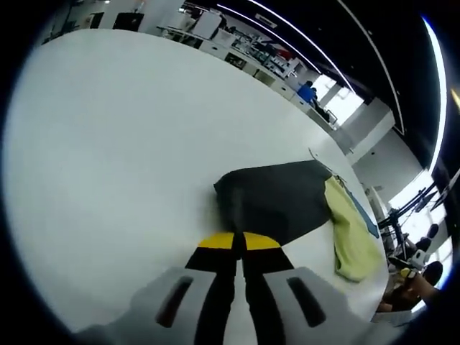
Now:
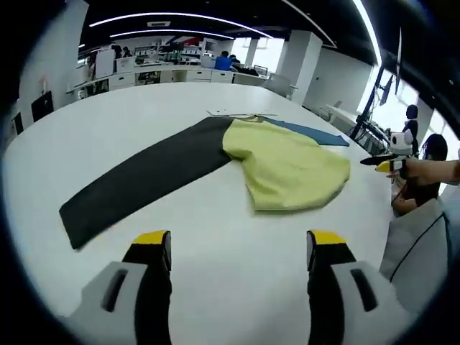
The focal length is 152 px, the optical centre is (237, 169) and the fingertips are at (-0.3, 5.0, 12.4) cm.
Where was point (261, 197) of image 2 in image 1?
[344, 264]
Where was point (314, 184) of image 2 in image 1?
[363, 266]
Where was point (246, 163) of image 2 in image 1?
[339, 228]
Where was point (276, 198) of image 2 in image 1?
[349, 269]
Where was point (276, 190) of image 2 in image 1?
[351, 262]
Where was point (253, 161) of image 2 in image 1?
[347, 232]
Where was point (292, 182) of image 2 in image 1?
[356, 260]
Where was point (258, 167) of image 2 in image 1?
[348, 238]
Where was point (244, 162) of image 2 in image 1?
[337, 227]
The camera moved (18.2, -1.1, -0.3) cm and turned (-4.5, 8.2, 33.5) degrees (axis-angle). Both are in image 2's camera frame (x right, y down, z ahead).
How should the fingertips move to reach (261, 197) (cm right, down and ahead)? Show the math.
In image 1: (344, 264)
Lens distortion: too large to triangulate
Depth ~ 21.1 cm
Right of the camera ~ 3.5 cm
Down from the camera ~ 4.0 cm
From the fingertips = (right, down, depth) - fingertips = (3.5, 4.0, 21.1) - (-0.3, 5.0, 12.4) = (3.8, -1.0, 8.7) cm
Is that point where the fingertips would close? no
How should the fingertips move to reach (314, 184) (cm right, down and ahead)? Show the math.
In image 1: (363, 266)
Lens distortion: too large to triangulate
Depth ~ 26.5 cm
Right of the camera ~ 14.9 cm
Down from the camera ~ 2.9 cm
From the fingertips = (right, down, depth) - fingertips = (14.9, 2.9, 26.5) - (-0.3, 5.0, 12.4) = (15.2, -2.1, 14.1) cm
Is that point where the fingertips would close? no
